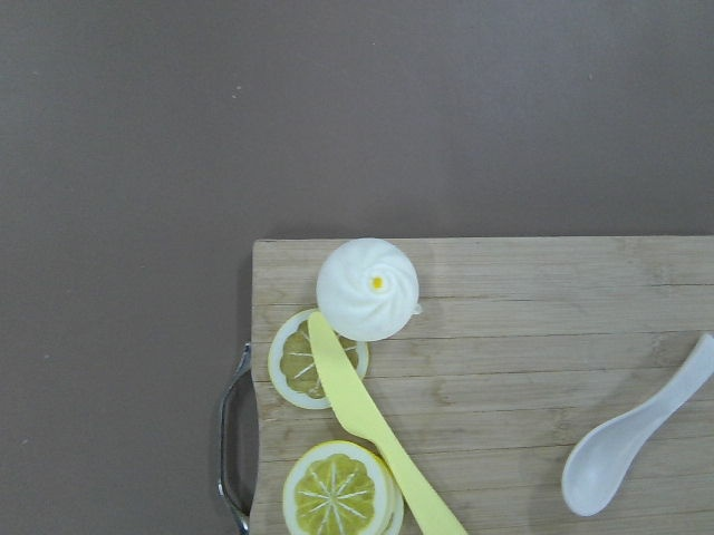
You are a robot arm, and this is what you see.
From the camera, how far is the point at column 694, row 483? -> Roughly 12.8 inches from the viewpoint.
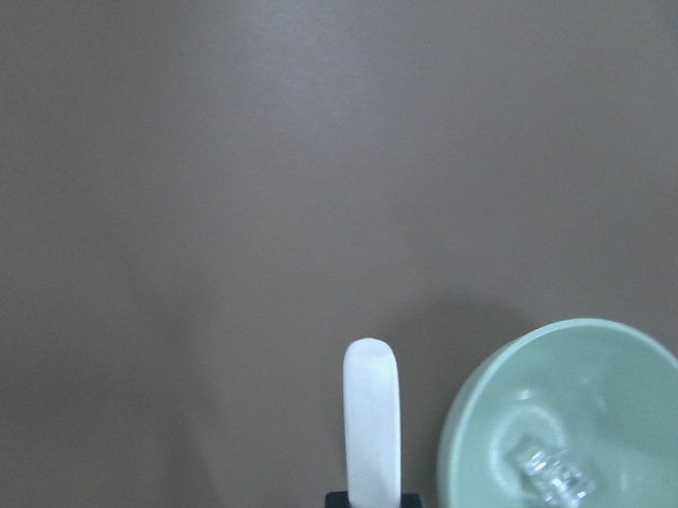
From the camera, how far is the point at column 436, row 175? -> Roughly 11.2 inches from the viewpoint.
